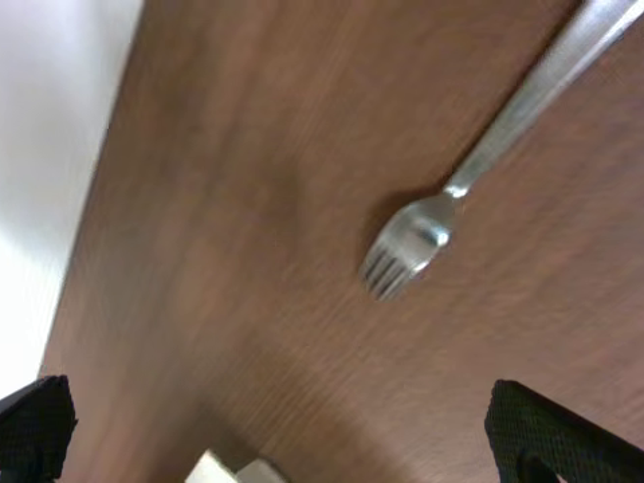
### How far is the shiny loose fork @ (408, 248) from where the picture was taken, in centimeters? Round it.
22 cm

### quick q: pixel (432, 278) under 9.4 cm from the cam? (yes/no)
no

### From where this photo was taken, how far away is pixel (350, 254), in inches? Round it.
10 in

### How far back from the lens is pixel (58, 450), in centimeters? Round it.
8 cm

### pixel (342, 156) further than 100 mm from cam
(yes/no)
yes

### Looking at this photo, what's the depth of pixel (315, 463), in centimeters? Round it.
30 cm

